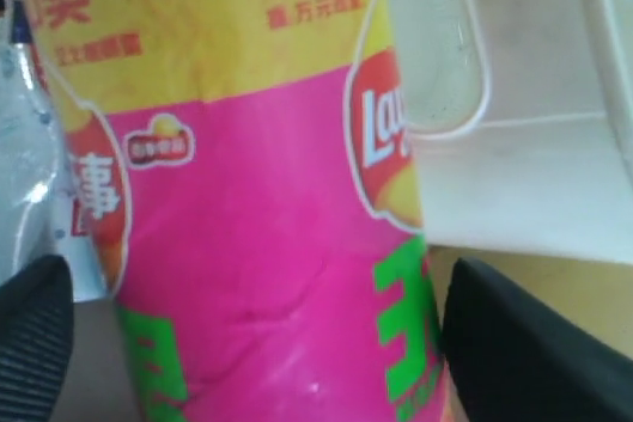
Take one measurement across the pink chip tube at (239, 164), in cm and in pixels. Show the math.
Physical size ≈ 6.0 cm
Edge pixels: (77, 190), (407, 138)
Apparent size = √((407 − 77)² + (190 − 138)²) = 334 px
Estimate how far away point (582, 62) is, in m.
0.109
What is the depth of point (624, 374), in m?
0.077
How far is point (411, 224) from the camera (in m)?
0.109
